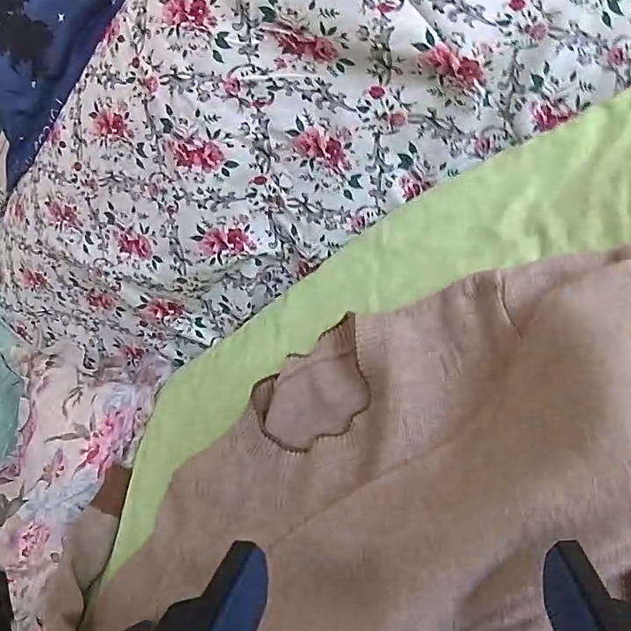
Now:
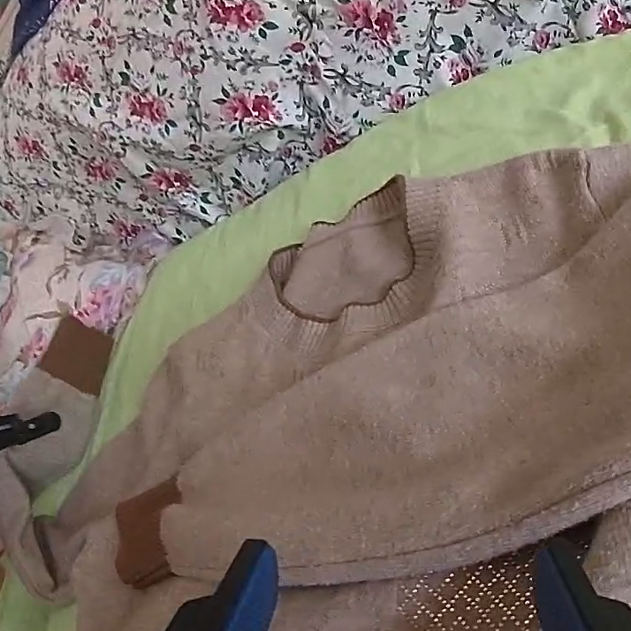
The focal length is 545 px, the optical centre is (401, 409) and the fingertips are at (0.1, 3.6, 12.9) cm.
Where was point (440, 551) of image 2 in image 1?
out of view
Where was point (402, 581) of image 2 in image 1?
out of view
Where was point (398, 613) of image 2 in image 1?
out of view
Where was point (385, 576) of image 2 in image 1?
out of view
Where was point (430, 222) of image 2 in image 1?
[377, 359]
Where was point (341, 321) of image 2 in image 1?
[313, 450]
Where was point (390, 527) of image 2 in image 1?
out of view
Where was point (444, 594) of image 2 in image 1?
out of view
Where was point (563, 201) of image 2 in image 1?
[487, 326]
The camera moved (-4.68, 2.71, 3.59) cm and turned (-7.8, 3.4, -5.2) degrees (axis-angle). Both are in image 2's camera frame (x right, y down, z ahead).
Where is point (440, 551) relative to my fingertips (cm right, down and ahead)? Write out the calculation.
Same point in image 1: out of view, so can't triangulate
Depth ≈ 20.1 cm
Right of the camera = (x − centre x) × depth / focal length = (440 − 401) × 20.1 / 545 = 1.4 cm
Down from the camera = (y − centre y) × depth / focal length = (551 − 409) × 20.1 / 545 = 5.2 cm
From the fingertips = (right, down, depth) − fingertips = (1.4, 5.2, 20.1) − (0.1, 3.6, 12.9) = (1.3, 1.6, 7.2) cm
Between the fingers? no
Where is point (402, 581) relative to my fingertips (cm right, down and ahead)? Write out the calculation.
Same point in image 1: out of view, so can't triangulate
Depth ≈ 21.7 cm
Right of the camera ≈ 0.0 cm
Down from the camera ≈ 7.1 cm
From the fingertips = (right, down, depth) − fingertips = (0.0, 7.1, 21.7) − (0.1, 3.6, 12.9) = (-0.1, 3.5, 8.8) cm
Between the fingers? no
